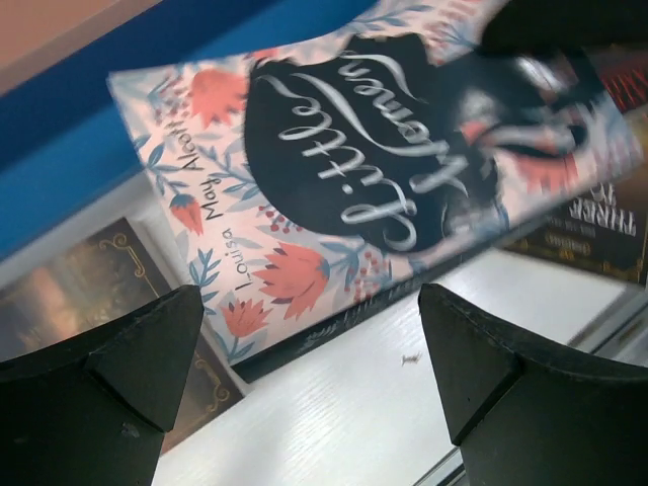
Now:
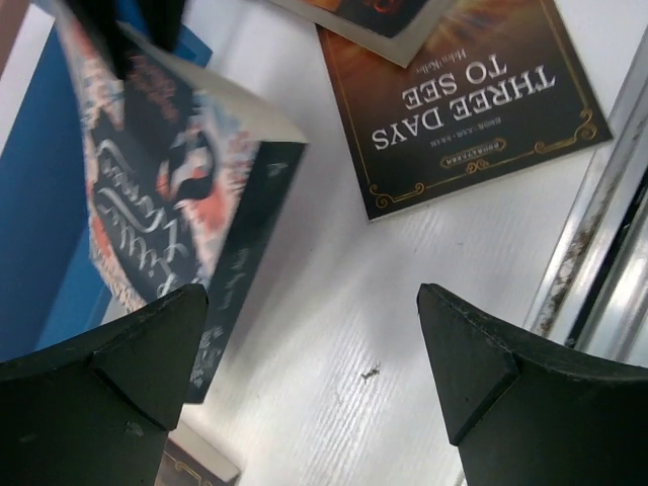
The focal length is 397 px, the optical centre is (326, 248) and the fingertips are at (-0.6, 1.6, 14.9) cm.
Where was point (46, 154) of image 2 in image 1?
out of view
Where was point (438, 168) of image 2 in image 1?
[543, 239]
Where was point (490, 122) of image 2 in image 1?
[588, 229]
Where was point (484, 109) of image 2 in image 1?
[590, 221]
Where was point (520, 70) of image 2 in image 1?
[621, 206]
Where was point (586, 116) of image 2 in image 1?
[639, 263]
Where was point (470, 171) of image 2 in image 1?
[560, 254]
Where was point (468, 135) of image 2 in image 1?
[572, 230]
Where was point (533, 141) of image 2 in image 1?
[604, 258]
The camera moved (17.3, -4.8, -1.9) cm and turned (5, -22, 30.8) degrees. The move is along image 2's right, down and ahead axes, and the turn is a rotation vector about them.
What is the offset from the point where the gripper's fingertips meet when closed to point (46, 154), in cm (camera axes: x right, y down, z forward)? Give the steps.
Same point in image 1: out of view, so can't triangulate
Estimated depth ≈ 29.6 cm
Right of the camera ≈ -21.2 cm
Down from the camera ≈ -7.1 cm
Offset = (right, down, depth) − fingertips = (-21.2, -7.1, 29.6) − (-0.6, 1.6, 14.9) = (-20.6, -8.7, 14.7) cm
Between the fingers? no
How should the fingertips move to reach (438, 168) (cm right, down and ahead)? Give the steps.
Same point in image 1: (543, 239)
Lens distortion: small
With the camera's turn undone = (543, 239) rotated by (-5, 22, -30.8) degrees = (751, 78)
Disparity in x = 751 − 438 = 313 px
Pixels from centre = 751 − 326 = 425 px
Depth = (focal length × move right − pixels from centre × move ahead) / disparity = (397 × 17.3 − 425 × (-1.9)) / 313 = (6868.1 − (-807.5)) / 313 = 7675.6 / 313 = 24.5 cm
Right of the camera = (x − centre x) × depth / focal length = (438 − 326) × 24.5 / 397 = 6.9 cm
Down from the camera = (y − centre y) × depth / focal length = (168 − 248) × 24.5 / 397 = -4.9 cm
Offset = (right, down, depth) − fingertips = (6.9, -4.9, 24.5) − (-0.6, 1.6, 14.9) = (7.5, -6.5, 9.6) cm
Between the fingers? no
